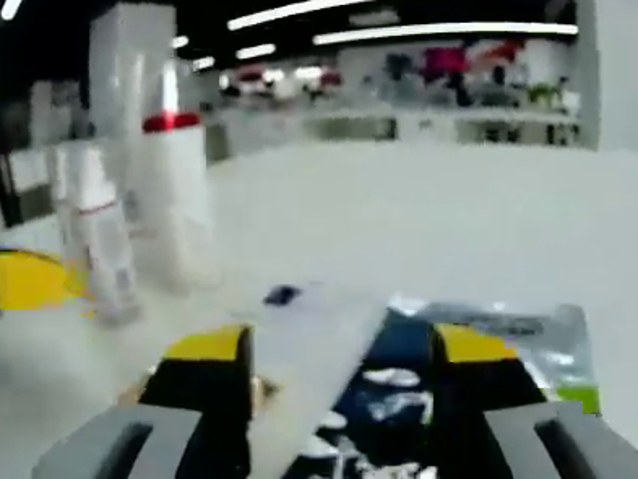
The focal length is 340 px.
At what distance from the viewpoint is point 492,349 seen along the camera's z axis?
0.289ft

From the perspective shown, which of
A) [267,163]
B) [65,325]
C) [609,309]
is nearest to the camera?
[609,309]

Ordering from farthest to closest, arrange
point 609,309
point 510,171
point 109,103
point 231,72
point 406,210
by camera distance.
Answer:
point 231,72 → point 109,103 → point 510,171 → point 406,210 → point 609,309

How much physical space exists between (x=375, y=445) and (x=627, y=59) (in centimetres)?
266.2

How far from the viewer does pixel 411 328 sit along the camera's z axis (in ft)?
0.612

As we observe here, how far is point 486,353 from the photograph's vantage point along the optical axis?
8.6 centimetres

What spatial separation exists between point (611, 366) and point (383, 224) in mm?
256

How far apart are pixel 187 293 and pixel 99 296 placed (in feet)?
0.230

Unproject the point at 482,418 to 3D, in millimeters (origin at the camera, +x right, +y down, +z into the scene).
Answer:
(33, 39, 60)

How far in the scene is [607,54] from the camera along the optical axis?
1.433 metres

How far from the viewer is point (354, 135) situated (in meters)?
2.629

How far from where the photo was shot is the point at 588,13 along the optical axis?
1.489 m

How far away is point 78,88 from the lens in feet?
11.403

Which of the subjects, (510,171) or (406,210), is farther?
(510,171)

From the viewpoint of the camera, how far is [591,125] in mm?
1822

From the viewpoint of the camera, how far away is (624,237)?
235 millimetres

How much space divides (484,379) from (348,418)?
0.081 m

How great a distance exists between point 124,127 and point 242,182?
1.106 feet

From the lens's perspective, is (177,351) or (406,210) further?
(406,210)

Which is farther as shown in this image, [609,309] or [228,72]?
[228,72]

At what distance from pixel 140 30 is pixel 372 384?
435.3 centimetres

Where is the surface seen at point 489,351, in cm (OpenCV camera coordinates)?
(4.8, 3.4, 8.7)

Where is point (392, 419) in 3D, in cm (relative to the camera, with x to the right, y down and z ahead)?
(2.9, 7.9, 13.3)
